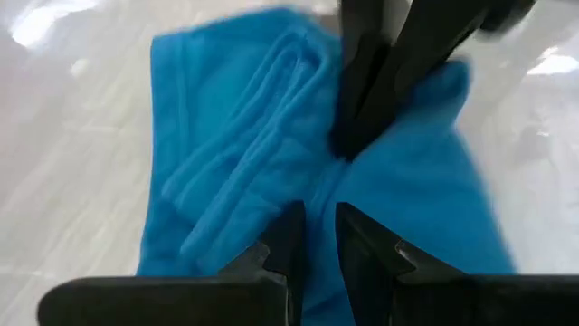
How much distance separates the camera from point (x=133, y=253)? About 14.4 centimeters.
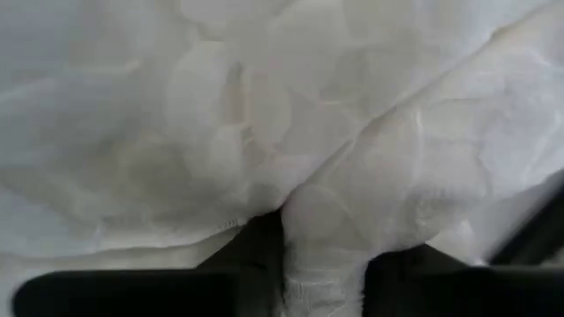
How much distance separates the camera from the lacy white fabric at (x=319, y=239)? About 9.0 centimeters.
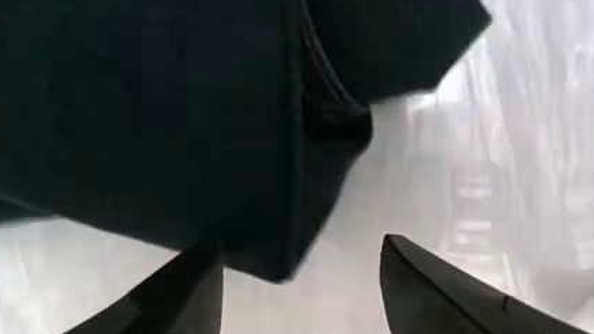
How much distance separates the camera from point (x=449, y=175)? About 14.9 centimeters.
